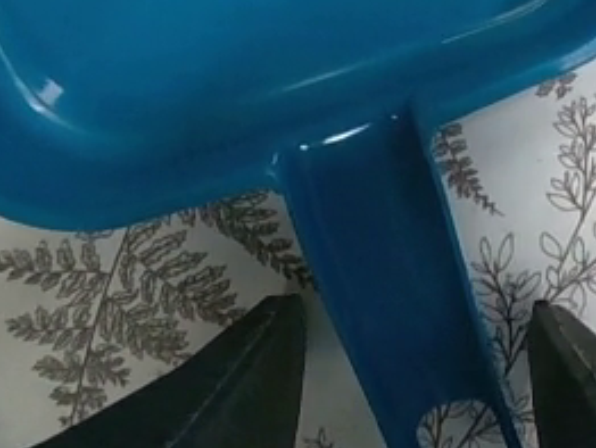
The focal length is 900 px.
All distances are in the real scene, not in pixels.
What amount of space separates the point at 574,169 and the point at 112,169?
7.4 centimetres

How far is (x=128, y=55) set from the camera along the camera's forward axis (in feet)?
0.466

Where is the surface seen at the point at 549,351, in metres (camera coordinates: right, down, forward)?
(0.035, 0.018, 0.121)

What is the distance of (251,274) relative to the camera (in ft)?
0.499

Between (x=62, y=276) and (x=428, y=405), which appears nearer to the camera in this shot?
(x=428, y=405)

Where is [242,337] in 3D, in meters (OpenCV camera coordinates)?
(-0.007, 0.015, 0.123)

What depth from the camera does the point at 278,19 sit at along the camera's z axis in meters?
0.138

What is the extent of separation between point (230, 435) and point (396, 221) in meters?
0.040

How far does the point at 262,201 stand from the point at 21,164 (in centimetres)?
3.7

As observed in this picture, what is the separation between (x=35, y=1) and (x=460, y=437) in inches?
3.95

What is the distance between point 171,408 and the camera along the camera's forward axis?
0.098 m

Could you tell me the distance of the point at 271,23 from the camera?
0.454 ft

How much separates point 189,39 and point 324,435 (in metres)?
0.072

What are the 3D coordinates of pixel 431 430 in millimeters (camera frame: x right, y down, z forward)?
(24, 37, 157)

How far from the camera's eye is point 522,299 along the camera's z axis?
0.149m

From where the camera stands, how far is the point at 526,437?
0.155 metres

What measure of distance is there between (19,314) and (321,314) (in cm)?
5.1

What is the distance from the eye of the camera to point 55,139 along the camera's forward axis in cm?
14.4

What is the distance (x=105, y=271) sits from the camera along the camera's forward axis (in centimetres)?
15.5
